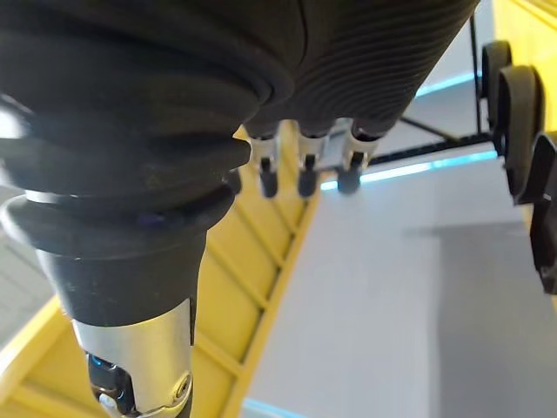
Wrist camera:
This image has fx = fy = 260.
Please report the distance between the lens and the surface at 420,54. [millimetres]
The camera is 62 millimetres from the surface at 420,54.
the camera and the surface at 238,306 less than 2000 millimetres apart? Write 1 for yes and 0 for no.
1
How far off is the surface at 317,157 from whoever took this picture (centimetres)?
Its depth is about 14.0 centimetres.
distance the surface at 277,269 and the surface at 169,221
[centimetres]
80.4 centimetres or so.
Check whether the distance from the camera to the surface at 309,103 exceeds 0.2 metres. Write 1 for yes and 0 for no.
0
